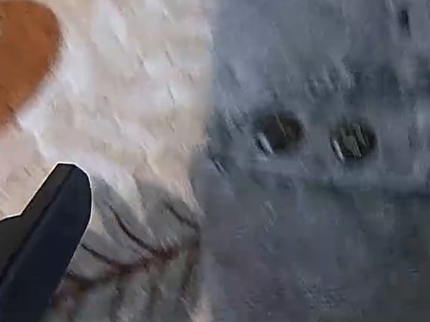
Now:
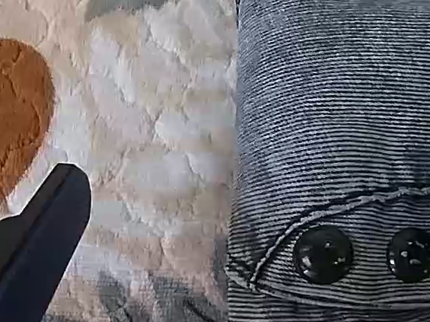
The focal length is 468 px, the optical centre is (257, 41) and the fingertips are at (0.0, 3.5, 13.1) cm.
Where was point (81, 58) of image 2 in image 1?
[85, 13]
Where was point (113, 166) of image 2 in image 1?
[109, 94]
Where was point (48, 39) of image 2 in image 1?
out of view
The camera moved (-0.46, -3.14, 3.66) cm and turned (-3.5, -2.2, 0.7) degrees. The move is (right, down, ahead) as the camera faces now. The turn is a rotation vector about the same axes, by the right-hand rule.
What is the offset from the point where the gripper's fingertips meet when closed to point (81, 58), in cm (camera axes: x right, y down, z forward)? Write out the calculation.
Same point in image 1: (85, 13)
Lens distortion: large, but it has little effect on this depth
Without the rotation = (85, 13) rotated by (3.5, 2.2, -0.7) degrees = (104, -13)
Shift in y = -13 - 58 = -71 px
Pixels from centre = -13 - 41 = -54 px
Depth = (focal length * move down - pixels from centre * move ahead) / shift = (468 * (-3.14) - (-54) * 3.66) / (-71) = (-1469.52 - (-197.64)) / (-71) = -1271.88 / (-71) = 17.9 cm
Right of the camera: about -7.1 cm
Down from the camera: about 0.7 cm
Offset = (right, down, depth) - fingertips = (-7.1, 0.7, 17.9) - (0.0, 3.5, 13.1) = (-7.1, -2.8, 4.8) cm
Between the fingers? no
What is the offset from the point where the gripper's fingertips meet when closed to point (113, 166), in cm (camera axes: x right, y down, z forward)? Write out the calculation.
Same point in image 1: (109, 94)
Lens distortion: large, but it has little effect on this depth
Without the rotation = (109, 94) rotated by (3.5, 2.2, -0.7) degrees = (130, 66)
Shift in y = 66 - 166 = -100 px
Pixels from centre = 66 - 41 = 25 px
Depth = (focal length * move down - pixels from centre * move ahead) / shift = (468 * (-3.14) - 25 * 3.66) / (-100) = (-1469.52 - 91.5) / (-100) = -1561.02 / (-100) = 15.6 cm
Right of the camera: about -5.1 cm
Down from the camera: about 4.4 cm
Offset = (right, down, depth) - fingertips = (-5.1, 4.4, 15.6) - (0.0, 3.5, 13.1) = (-5.1, 0.9, 2.5) cm
Between the fingers? no
